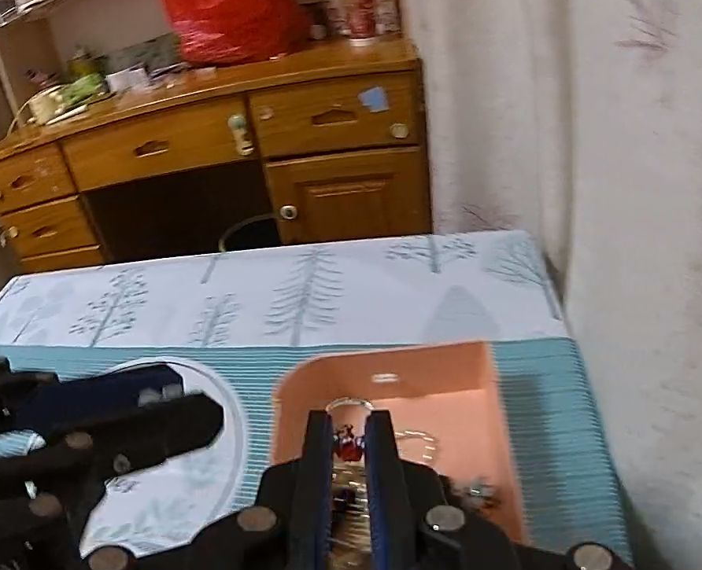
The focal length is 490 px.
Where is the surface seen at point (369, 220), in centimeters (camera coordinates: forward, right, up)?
(106.4, 4.1, 14.3)

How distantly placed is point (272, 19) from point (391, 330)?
36.04 inches

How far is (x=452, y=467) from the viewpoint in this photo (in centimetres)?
27.2

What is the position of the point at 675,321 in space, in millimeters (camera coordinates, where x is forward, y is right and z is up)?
(182, 148, -15)

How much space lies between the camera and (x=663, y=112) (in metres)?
0.16

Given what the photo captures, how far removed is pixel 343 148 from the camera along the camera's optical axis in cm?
96.7

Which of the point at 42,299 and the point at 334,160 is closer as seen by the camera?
the point at 42,299

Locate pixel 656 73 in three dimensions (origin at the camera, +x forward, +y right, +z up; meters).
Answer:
(0.153, 0.124, 0.087)

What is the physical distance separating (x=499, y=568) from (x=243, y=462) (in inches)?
10.32

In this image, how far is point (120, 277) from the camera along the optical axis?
506 mm

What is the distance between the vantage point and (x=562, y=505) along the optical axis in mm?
239

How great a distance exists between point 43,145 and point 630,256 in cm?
121.9

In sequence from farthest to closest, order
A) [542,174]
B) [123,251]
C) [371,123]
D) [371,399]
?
[123,251] > [371,123] > [542,174] > [371,399]

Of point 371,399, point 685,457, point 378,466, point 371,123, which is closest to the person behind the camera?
point 378,466

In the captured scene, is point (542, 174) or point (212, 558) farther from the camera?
point (542, 174)

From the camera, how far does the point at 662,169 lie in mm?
169

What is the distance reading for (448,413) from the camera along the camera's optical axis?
30.3cm

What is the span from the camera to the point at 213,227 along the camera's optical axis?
4.962 ft

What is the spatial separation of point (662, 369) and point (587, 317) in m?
0.11

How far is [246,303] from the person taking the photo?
43.2cm

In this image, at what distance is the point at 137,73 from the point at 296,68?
47.3 centimetres

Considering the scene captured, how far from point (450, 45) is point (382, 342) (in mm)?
393

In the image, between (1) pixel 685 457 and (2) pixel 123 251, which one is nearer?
(1) pixel 685 457
